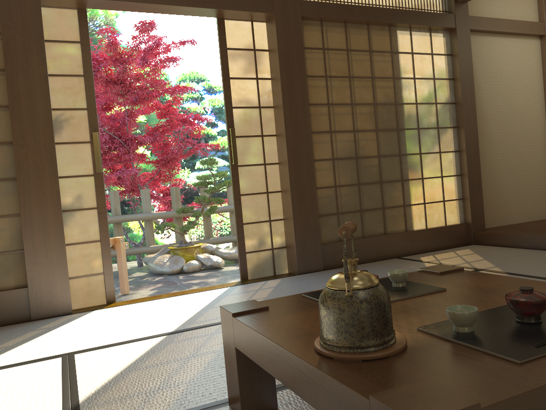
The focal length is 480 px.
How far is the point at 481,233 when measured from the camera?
15.8 ft

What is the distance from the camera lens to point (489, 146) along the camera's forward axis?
512 cm

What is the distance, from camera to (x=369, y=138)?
4.51 meters

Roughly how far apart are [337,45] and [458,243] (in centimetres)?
234

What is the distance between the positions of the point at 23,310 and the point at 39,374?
129 cm

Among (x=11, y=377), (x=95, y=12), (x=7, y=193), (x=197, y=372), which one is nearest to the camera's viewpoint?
(x=197, y=372)

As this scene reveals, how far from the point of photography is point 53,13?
350 cm

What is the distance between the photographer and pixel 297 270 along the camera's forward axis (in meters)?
4.08

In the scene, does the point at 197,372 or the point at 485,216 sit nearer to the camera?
the point at 197,372

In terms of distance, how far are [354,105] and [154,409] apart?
3.43 m

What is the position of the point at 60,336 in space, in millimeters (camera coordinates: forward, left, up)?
(2767, 1236, -762)

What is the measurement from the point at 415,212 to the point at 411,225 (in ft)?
0.46

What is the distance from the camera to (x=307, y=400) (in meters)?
1.08

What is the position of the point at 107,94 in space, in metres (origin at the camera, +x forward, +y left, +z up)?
(6.18, 2.15, 1.43)

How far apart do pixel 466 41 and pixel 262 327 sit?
4556mm

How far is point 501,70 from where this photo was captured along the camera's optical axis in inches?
205

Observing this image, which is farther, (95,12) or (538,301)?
(95,12)

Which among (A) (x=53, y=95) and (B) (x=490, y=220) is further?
(B) (x=490, y=220)

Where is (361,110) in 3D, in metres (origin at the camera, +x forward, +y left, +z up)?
(4.47, -0.84, 0.89)

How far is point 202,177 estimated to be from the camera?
18.7ft

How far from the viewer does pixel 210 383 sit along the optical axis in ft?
6.10

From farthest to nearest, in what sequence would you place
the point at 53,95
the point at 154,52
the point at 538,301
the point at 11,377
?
the point at 154,52
the point at 53,95
the point at 11,377
the point at 538,301

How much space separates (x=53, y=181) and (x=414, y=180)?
326 centimetres
